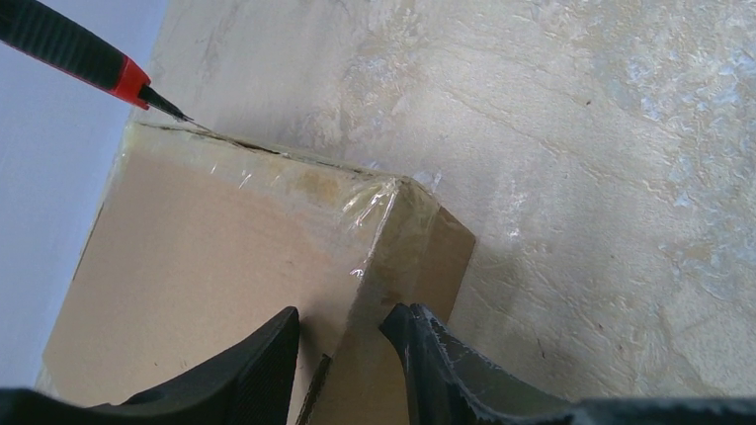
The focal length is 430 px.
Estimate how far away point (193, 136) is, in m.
0.236
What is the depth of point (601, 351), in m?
0.147
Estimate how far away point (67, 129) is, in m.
0.503
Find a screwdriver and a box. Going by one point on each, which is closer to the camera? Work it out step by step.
Screwdriver: at (19, 22), depth ≈ 13.0 cm
Box: at (245, 229), depth ≈ 18.4 cm
Compare the depths: 13.0 < 18.4
Answer: screwdriver
